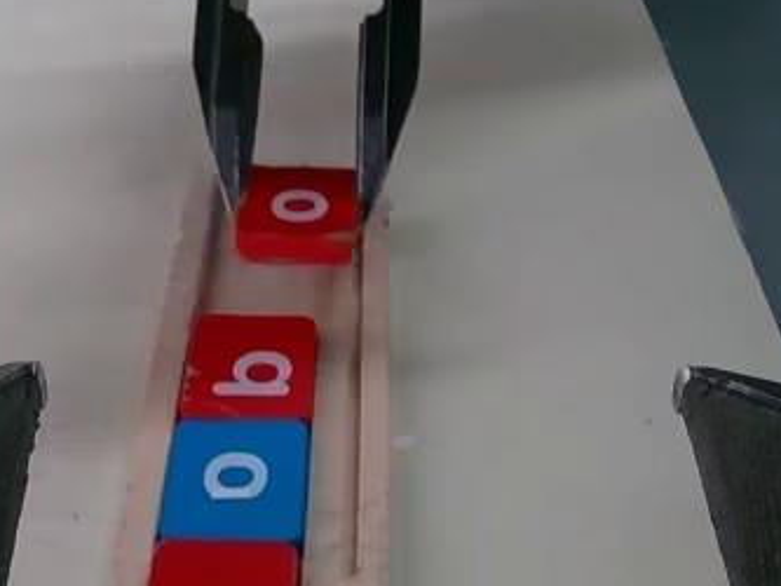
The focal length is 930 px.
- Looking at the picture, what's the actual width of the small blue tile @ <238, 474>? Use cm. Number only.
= 3
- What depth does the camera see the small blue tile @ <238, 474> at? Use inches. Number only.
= 8
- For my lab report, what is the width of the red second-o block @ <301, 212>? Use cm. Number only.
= 3
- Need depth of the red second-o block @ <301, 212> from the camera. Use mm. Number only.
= 230
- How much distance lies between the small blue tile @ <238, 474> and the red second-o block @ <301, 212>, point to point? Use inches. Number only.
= 3
